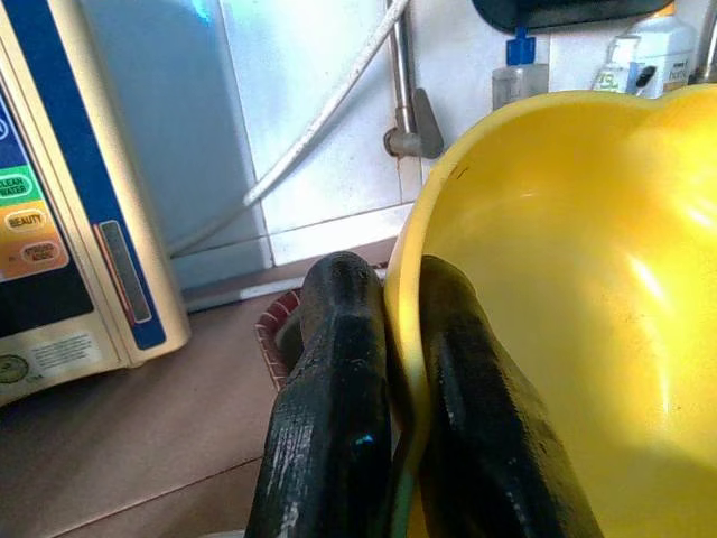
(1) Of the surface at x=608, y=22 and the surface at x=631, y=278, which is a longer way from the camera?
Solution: The surface at x=608, y=22
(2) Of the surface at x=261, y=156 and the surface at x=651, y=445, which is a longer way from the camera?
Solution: The surface at x=261, y=156
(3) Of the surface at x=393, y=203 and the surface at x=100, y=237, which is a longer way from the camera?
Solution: The surface at x=393, y=203
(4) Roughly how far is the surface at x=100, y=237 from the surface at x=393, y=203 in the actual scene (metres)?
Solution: 0.335 m
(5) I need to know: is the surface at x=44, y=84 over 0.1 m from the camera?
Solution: Yes
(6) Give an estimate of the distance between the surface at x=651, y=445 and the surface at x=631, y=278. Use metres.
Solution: 0.051 m
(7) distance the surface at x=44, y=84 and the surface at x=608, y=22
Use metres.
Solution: 0.639 m
